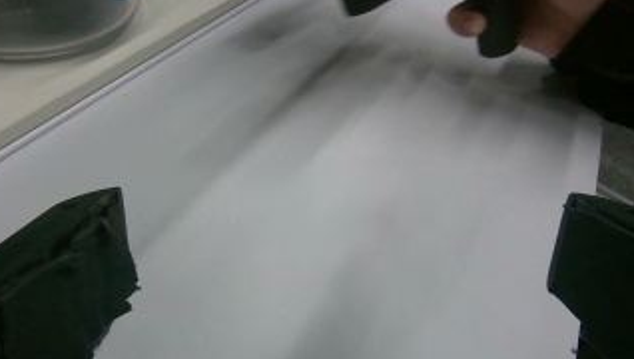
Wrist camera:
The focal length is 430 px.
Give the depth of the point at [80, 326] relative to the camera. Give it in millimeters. Approx. 65 millimeters.
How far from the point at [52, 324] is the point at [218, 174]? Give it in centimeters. Approx. 16.3 centimeters.
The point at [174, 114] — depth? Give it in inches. Approx. 9.5 inches.
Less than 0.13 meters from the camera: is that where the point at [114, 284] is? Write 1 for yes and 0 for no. 1
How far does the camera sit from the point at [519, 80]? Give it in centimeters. Approx. 34.3 centimeters.
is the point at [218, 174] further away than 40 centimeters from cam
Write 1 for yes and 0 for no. 0
